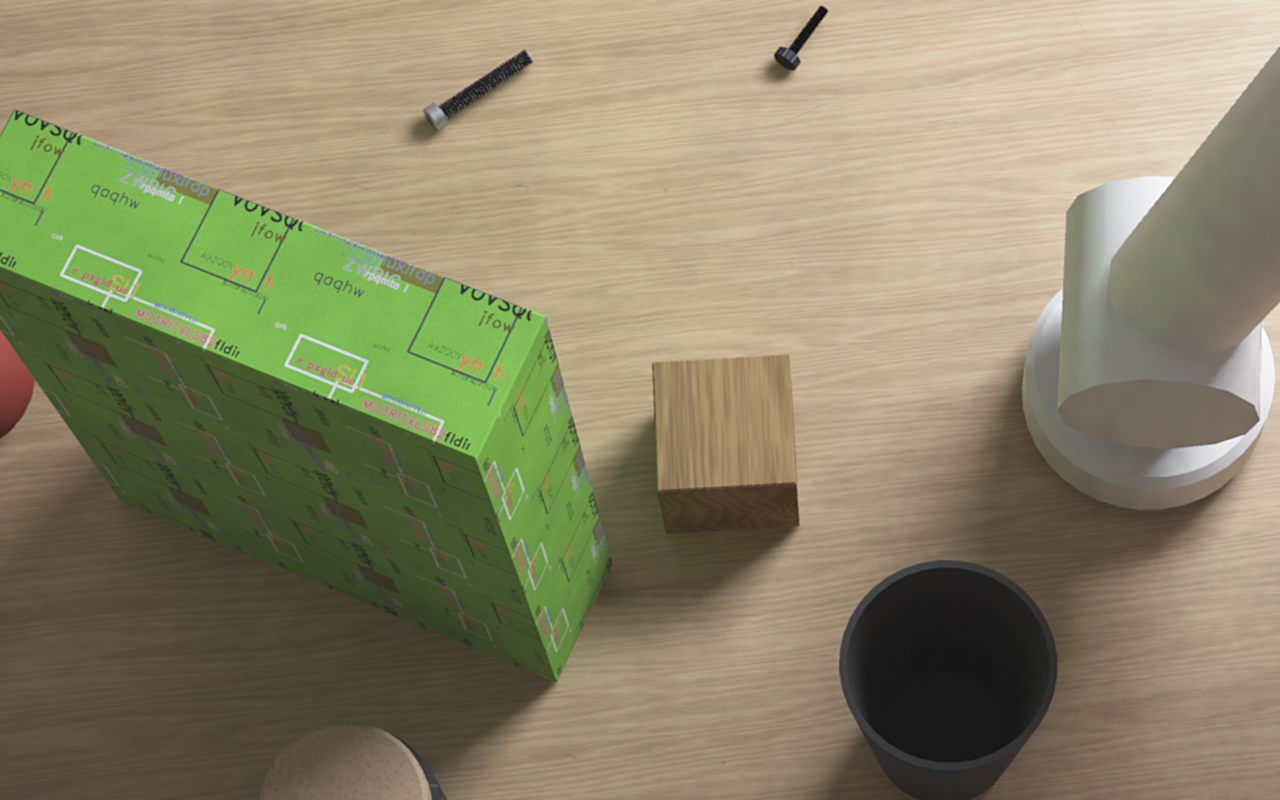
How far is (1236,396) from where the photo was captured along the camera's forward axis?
1255 millimetres

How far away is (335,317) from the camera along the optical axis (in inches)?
43.81

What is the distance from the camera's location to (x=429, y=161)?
1.449 m

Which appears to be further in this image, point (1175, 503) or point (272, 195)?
point (272, 195)

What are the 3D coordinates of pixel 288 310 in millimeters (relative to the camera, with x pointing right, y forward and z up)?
(-122, 1115, 31)

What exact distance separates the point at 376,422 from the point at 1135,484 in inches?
15.00

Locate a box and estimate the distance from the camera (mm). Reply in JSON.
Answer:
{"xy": [302, 395], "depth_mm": 1111}

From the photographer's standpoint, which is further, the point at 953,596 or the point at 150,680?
the point at 150,680

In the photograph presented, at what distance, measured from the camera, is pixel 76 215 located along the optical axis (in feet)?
3.718

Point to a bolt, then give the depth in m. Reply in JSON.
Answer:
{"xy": [476, 90], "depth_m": 1.450}

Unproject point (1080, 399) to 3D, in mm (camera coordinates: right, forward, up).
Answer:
(174, 1273, 0)

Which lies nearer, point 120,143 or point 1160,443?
point 1160,443

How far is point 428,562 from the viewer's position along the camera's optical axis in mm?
1259

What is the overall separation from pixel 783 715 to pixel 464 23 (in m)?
0.357

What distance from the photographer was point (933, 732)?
1.338 meters

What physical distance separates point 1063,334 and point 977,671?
0.149 meters

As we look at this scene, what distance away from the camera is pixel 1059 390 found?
4.220 feet

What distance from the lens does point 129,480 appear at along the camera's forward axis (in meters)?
1.356

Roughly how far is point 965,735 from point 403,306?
1.168ft
